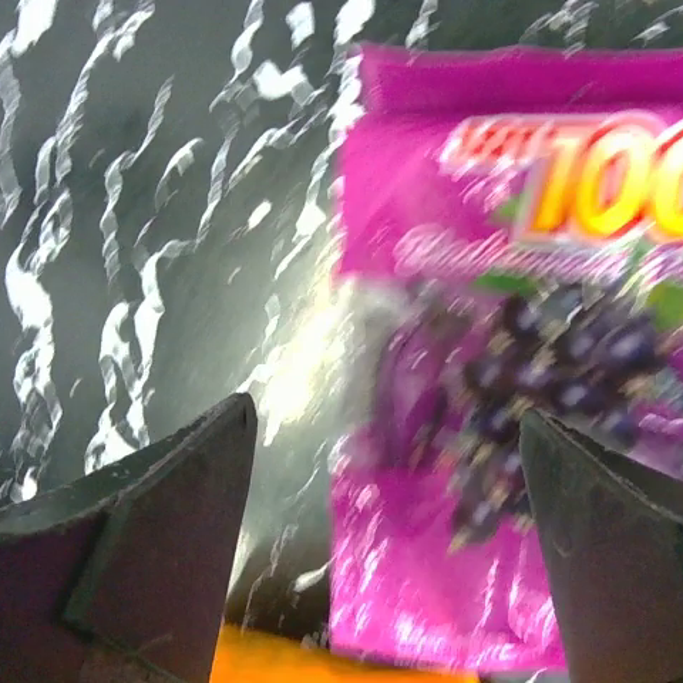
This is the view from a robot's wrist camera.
Q: For alignment with the purple candy bag at pixel [592, 235], what lateral step should the arm take, in cm? Use signs: + is right.
A: +5.1
Q: Determine the axial distance between the fingertips and the purple candy bag at pixel [592, 235]. [cm]
A: 2.5
Q: Determine how far the end effector tips are from the orange bag at pixel [248, 655]. [cm]
A: 14.9
